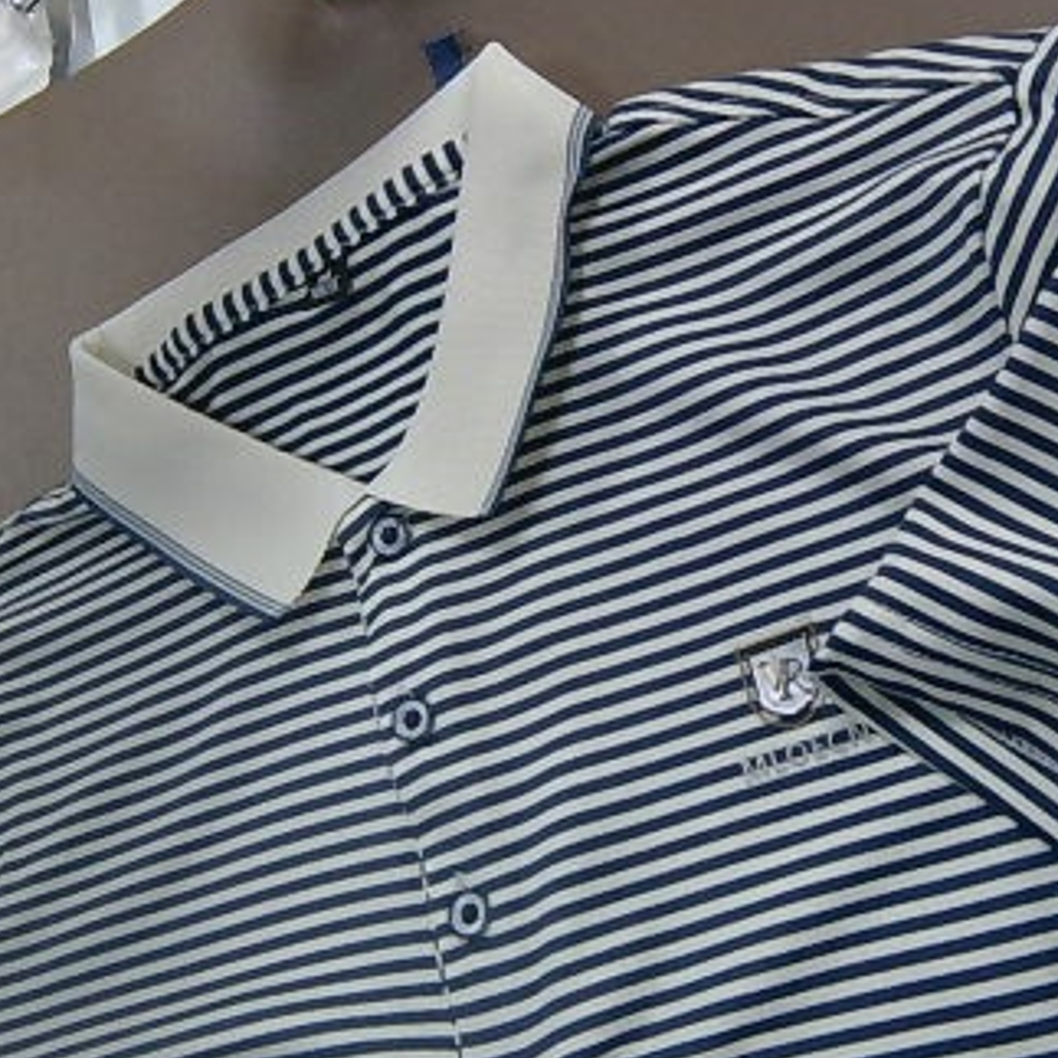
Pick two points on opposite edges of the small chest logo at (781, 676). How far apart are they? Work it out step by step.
Real size ≈ 2.0 cm
Edges: (774, 639), (791, 725)
Size in the image = sqrt((791 - 774)^2 + (725 - 639)^2) = 88 px
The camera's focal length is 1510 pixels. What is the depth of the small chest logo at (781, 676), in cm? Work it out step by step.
Distance from the camera = focal length * real size / size in the image = 1510 * 2.0 / 88 = 34.3 cm
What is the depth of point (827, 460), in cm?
35.3
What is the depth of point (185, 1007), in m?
0.395
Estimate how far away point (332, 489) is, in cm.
41.1
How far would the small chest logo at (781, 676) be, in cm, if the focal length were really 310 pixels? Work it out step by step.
Distance from the camera = focal length * real size / size in the image = 310 * 2.0 / 88 = 7.0 cm
